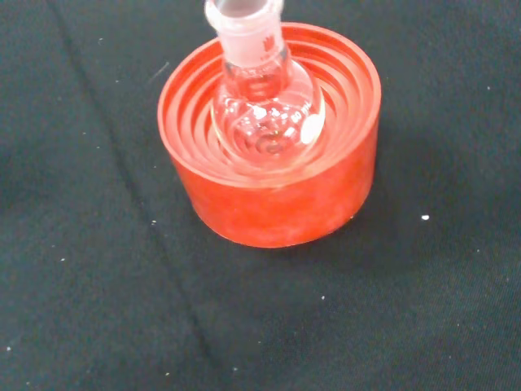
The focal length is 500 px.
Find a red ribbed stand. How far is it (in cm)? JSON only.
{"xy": [290, 208], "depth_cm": 19.7}
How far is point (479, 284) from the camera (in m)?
0.201
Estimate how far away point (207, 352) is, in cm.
20.0
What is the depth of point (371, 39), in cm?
29.1
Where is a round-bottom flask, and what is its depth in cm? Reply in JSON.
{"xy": [269, 106], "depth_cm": 19.5}
